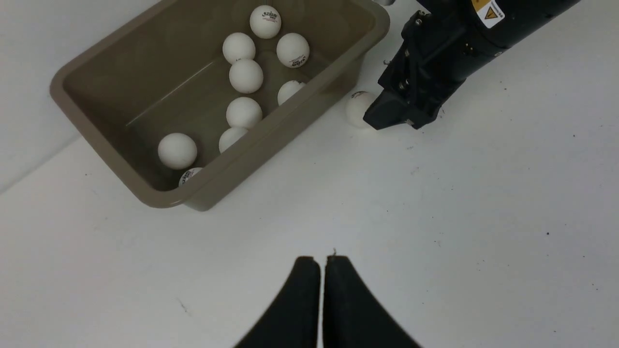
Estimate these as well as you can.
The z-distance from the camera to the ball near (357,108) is 462 millimetres.
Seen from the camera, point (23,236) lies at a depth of 474 millimetres.
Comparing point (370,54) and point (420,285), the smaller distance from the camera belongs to point (420,285).
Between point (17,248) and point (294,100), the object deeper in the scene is point (17,248).
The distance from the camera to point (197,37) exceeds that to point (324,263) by 427 millimetres.
